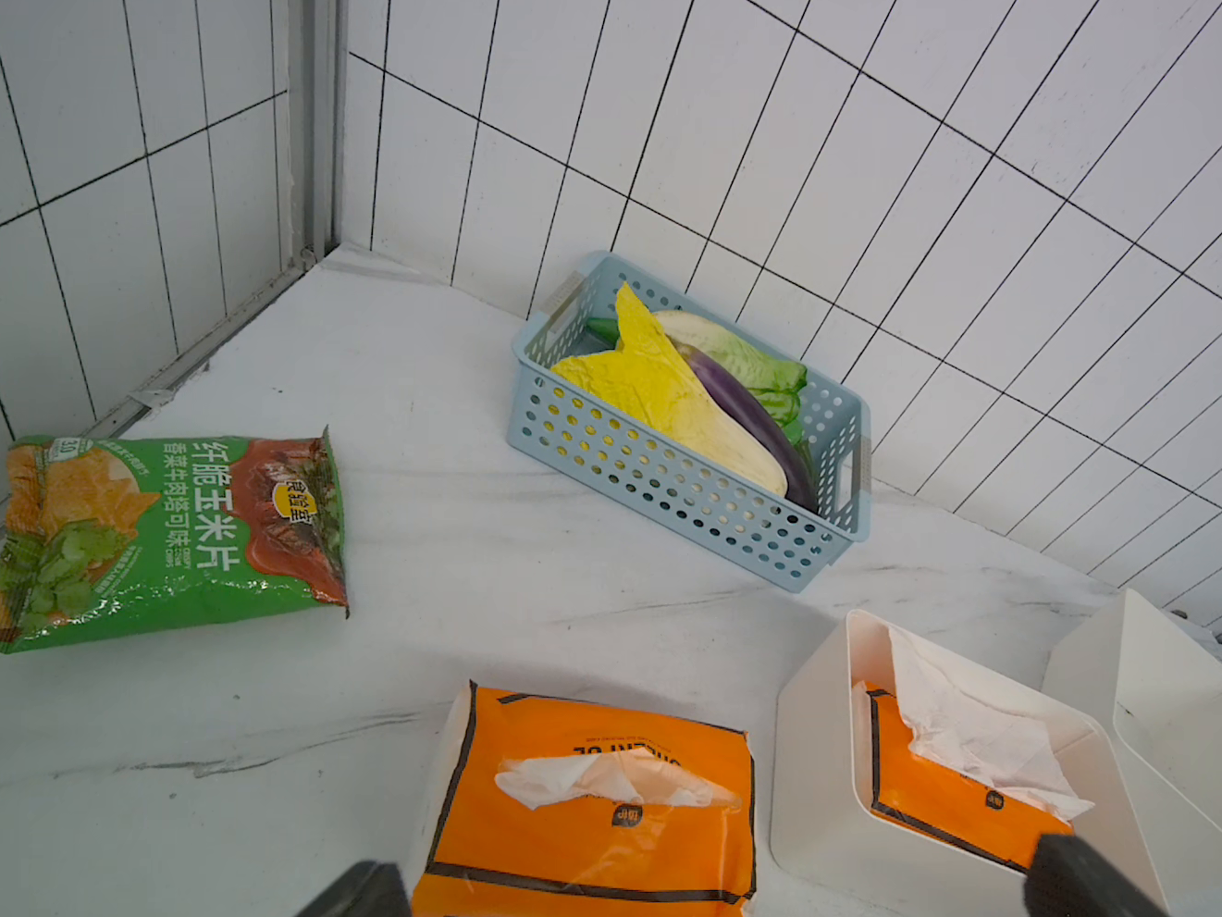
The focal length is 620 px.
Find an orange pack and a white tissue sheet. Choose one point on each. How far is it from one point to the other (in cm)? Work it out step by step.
Orange pack: pixel (623, 882), depth ≈ 25.9 cm
White tissue sheet: pixel (980, 739), depth ≈ 38.0 cm
Difference across the image ≈ 20.6 cm
Depth difference = 38.0 - 25.9 = 12.1 cm
Distance = √(difference across the image² + depth difference²) = √(20.6² + 12.1²) = 23.9 cm
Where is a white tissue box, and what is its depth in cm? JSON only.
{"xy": [832, 843], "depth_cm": 33.6}
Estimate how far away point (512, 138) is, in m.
0.52
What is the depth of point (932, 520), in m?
0.69
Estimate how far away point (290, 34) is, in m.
0.46
